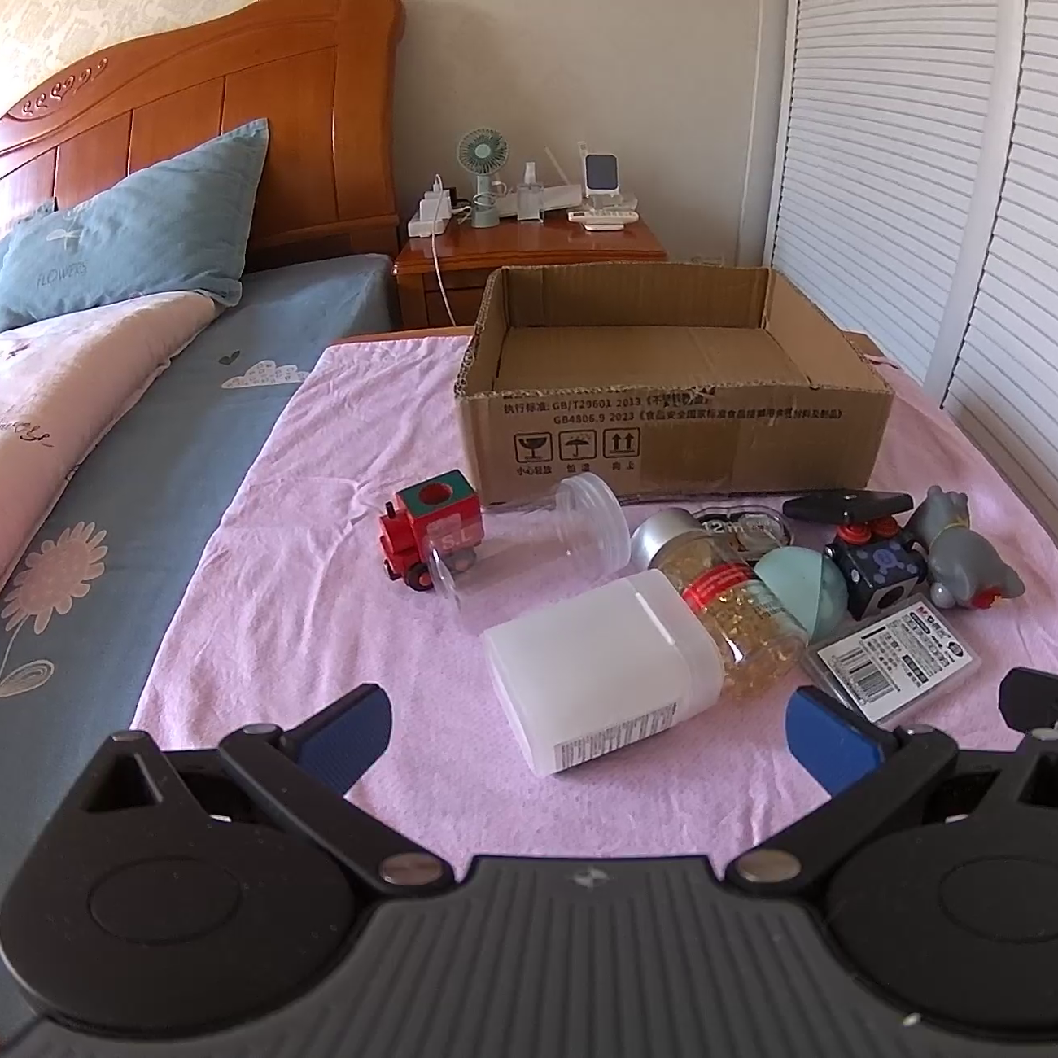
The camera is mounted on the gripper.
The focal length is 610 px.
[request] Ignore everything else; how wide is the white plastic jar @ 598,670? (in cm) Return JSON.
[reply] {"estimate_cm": 8.3}
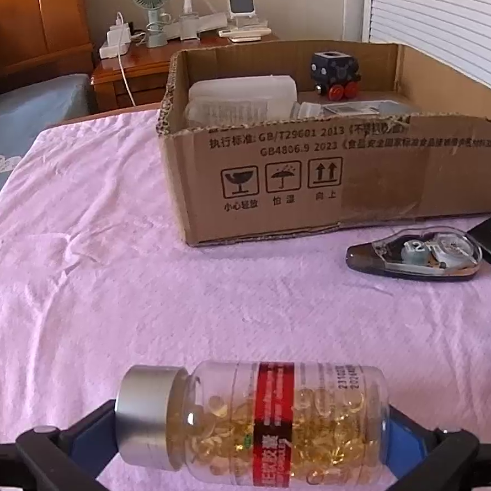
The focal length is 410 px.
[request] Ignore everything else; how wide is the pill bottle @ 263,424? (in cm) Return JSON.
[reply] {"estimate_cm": 4.0}
